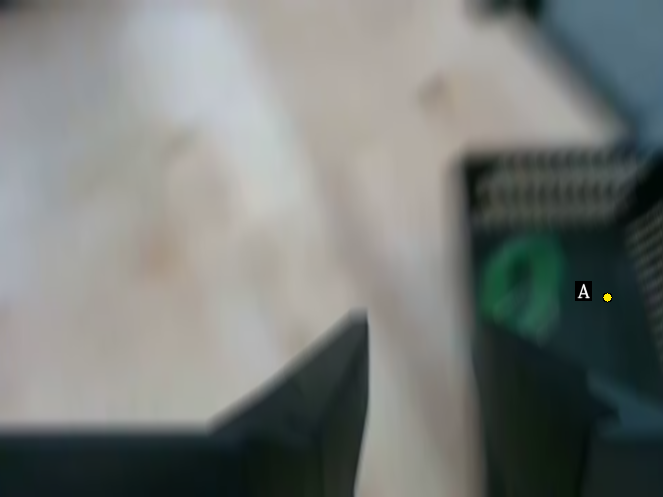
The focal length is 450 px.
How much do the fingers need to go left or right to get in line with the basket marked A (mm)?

right: 107 mm

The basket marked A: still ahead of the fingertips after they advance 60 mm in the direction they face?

yes

